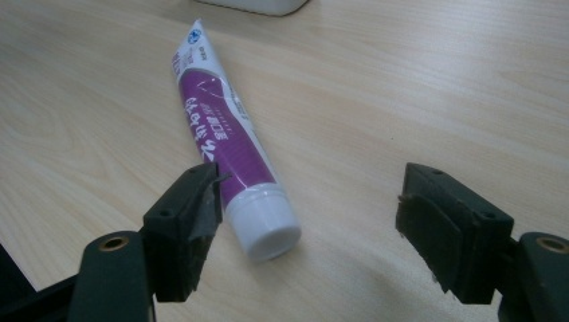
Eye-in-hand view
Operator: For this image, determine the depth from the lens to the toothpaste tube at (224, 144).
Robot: It's roughly 14.7 centimetres from the lens.
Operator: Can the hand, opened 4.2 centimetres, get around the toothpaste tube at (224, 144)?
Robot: Yes.
